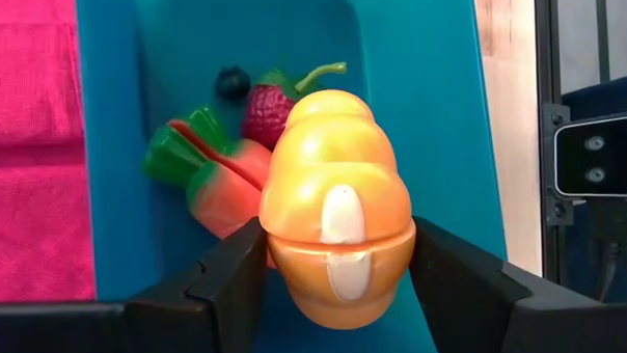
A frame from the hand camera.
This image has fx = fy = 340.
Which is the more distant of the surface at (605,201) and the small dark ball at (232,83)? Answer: The surface at (605,201)
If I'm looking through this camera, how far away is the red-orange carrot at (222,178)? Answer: About 118 millimeters
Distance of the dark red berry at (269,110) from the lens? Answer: About 133 millimeters
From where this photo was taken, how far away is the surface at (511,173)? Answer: About 213 millimeters
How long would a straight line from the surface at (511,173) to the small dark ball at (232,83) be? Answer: About 179 millimeters
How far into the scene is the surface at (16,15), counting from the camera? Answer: About 130 millimeters
